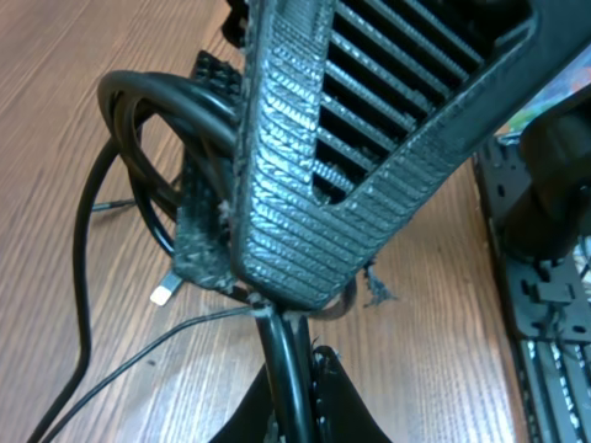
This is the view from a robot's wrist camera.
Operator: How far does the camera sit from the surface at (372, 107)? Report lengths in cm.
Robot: I'd say 6.1 centimeters.
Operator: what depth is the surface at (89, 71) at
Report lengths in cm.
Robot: The depth is 55.0 centimeters.
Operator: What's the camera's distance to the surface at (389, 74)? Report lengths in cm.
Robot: Around 6.0 centimeters.
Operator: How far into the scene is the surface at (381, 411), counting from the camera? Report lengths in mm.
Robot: 313 millimeters.
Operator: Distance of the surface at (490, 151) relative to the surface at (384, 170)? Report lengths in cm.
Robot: About 44.8 centimeters.
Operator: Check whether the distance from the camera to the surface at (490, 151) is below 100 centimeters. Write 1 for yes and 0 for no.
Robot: 1
